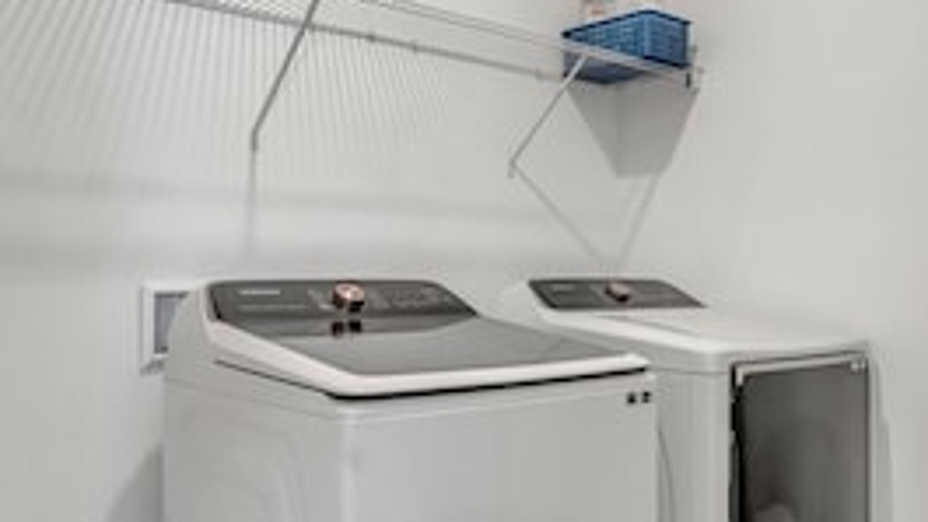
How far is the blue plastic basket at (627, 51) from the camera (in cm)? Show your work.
Opposite edges: (563, 58), (691, 35)
Real size ≈ 37.3 cm
Apparent size = √((691 - 563)² + (58 - 35)²) = 130 px
Focal length ≈ 890 px
Depth = focal length × real size / apparent size = 890 × 37.3 / 130 = 255.4 cm
